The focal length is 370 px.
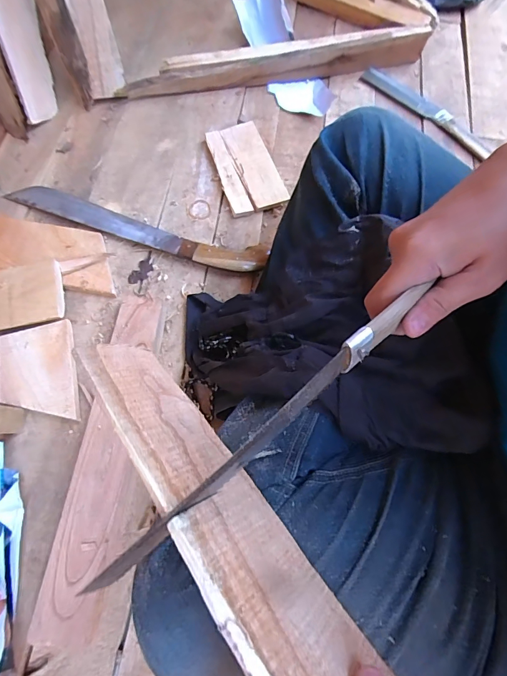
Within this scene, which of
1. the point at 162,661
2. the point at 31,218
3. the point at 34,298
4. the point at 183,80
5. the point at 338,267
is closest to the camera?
the point at 162,661

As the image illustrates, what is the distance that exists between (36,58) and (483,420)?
0.84 metres

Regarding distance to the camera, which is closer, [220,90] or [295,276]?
[295,276]

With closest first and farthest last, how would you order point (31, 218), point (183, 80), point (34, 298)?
point (34, 298), point (31, 218), point (183, 80)

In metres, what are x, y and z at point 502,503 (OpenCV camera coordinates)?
(0.191, 0.125, 0.297)

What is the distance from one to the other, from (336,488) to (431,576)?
0.08 metres

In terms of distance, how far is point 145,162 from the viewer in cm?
62.7

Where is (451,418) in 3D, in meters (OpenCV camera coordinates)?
(0.160, 0.063, 0.309)

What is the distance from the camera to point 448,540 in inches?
10.87

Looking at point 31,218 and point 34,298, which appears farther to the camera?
point 31,218

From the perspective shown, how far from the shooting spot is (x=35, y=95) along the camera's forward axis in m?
0.61

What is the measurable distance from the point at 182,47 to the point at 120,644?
3.348ft

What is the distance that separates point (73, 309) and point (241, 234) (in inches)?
10.99

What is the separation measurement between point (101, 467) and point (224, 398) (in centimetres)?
16.3

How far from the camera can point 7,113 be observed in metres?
0.60

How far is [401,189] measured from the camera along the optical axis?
0.38 metres

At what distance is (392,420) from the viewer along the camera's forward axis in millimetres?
309

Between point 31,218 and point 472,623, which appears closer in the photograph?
point 472,623

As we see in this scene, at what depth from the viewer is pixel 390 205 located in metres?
0.38

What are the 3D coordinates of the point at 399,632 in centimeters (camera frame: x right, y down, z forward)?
(9.3, 18.7, 25.2)

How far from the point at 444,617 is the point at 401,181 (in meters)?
0.37

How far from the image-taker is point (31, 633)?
0.39m

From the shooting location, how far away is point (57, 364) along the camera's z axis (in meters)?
0.49
